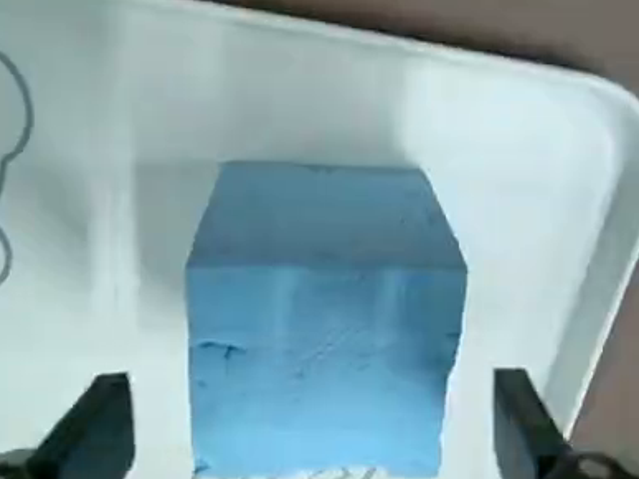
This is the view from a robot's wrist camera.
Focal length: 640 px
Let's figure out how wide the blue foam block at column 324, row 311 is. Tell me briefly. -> About 6.8 centimetres, judging by the image.
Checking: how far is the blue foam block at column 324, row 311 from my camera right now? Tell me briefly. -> Close to 15.8 centimetres.
